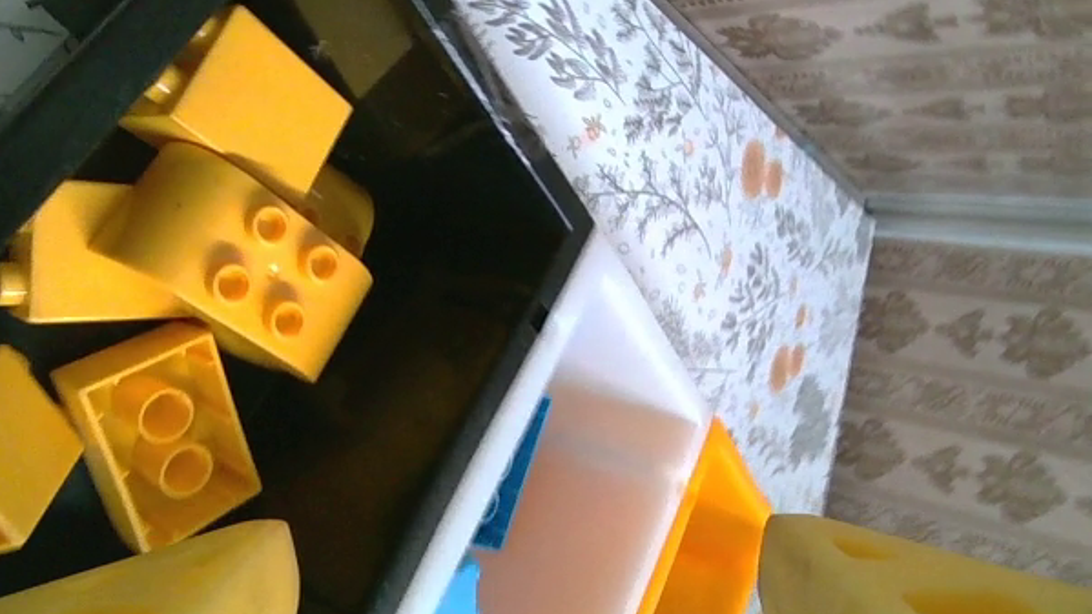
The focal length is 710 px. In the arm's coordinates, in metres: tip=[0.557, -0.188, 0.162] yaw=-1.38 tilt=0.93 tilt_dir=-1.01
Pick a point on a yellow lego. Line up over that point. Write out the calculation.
Yellow lego: at (4, 450)
Going straight down, the gripper lands at: (142, 393)
Error right in the image: about -0.028 m
Error up in the image: about -0.005 m
Image right, in the arm's axes = (cos(yaw), sin(yaw)) = (cos(-1.38), sin(-1.38)) = (0.190, -0.982)
Image up, in the arm's axes = (-sin(yaw), cos(yaw)) = (0.982, 0.190)
Move = error right * image right + error up * image up = -0.028 * (0.190, -0.982) + (-0.005) * (0.982, 0.190) = (-0.010, 0.027) m
New position = tip + move = (0.557, -0.188) + (-0.010, 0.027) = (0.547, -0.161) m
Distance to move = sqrt((-0.010)^2 + 0.027^2) = 0.029 m
Lined up to begin with (within 0.02 m)? 0.029 >= 0.02, so no
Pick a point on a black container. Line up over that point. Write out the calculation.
Black container: at (365, 450)
Going straight down, the gripper lands at: (142, 393)
Error right in the image: about 0.045 m
Error up in the image: about -0.023 m
Image right, in the arm's axes = (cos(yaw), sin(yaw)) = (cos(-1.38), sin(-1.38)) = (0.190, -0.982)
Image up, in the arm's axes = (-sin(yaw), cos(yaw)) = (0.982, 0.190)
Move = error right * image right + error up * image up = 0.045 * (0.190, -0.982) + (-0.023) * (0.982, 0.190) = (-0.014, -0.049) m
New position = tip + move = (0.557, -0.188) + (-0.014, -0.049) = (0.543, -0.237) m
Distance to move = sqrt((-0.014)^2 + (-0.049)^2) = 0.051 m
Lined up to begin with (within 0.02 m)? 0.051 >= 0.02, so no
